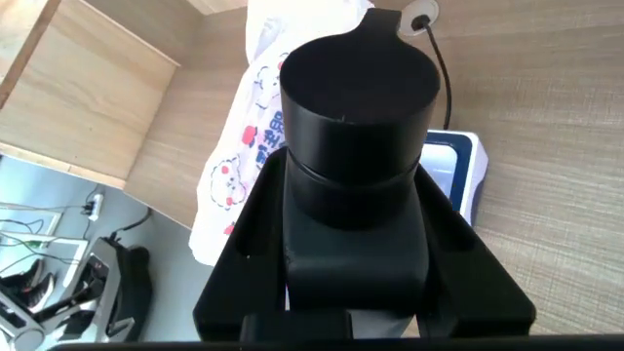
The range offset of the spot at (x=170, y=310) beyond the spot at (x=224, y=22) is seventy-two centimetres.
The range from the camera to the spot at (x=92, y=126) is sixty-eight centimetres.
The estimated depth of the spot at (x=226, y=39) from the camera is sixty-eight centimetres.
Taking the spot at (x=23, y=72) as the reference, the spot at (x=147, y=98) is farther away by eighteen centimetres.
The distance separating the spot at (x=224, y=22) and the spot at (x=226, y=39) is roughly five centimetres.
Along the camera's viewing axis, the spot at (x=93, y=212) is two hundred fifteen centimetres out.
